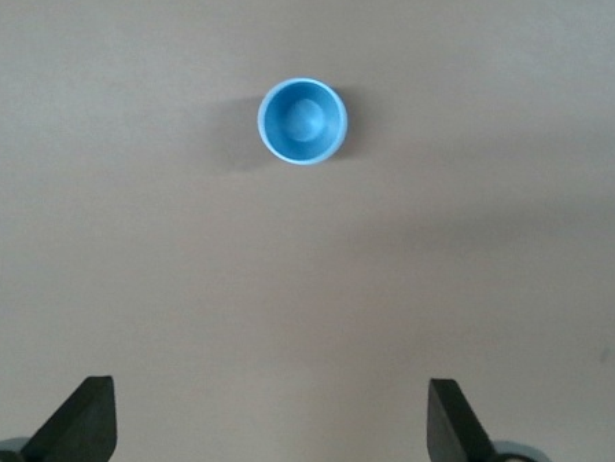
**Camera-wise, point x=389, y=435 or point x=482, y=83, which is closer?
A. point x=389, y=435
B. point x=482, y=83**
B. point x=482, y=83

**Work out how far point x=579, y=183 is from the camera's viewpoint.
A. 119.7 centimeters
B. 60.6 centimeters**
B. 60.6 centimeters

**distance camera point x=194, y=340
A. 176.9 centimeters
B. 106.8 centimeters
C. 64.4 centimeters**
C. 64.4 centimeters

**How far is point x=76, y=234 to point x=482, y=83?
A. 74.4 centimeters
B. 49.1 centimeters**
B. 49.1 centimeters

